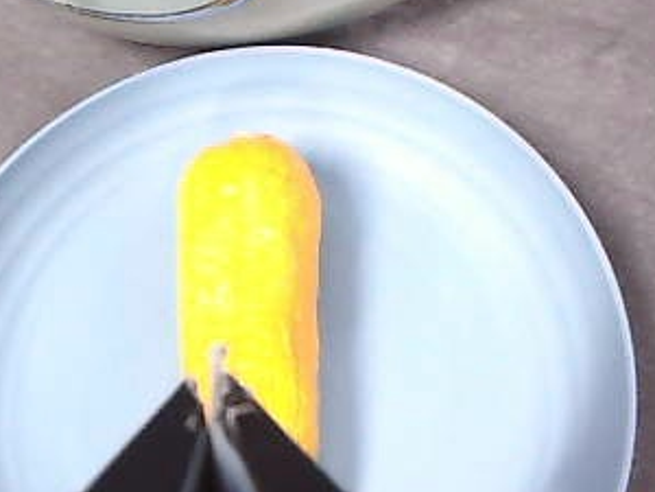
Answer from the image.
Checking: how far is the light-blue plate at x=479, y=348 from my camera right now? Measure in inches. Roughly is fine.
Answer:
11
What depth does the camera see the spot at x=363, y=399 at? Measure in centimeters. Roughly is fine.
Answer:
28
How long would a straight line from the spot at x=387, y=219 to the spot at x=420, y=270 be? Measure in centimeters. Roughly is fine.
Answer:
2
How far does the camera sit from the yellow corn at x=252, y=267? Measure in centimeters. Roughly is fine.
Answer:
26
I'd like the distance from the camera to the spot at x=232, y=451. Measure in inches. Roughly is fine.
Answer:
4
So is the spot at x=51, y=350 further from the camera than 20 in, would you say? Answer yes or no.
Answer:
no
